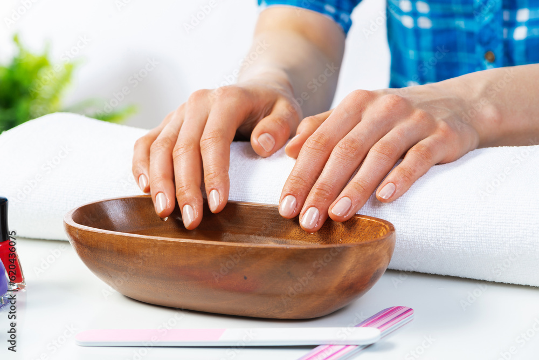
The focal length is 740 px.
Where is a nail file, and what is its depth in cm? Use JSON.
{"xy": [228, 335], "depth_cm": 43.1}
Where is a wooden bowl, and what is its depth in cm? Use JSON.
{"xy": [231, 257], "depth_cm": 42.9}
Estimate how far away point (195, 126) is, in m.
0.612
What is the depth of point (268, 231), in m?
0.538
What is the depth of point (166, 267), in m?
0.445
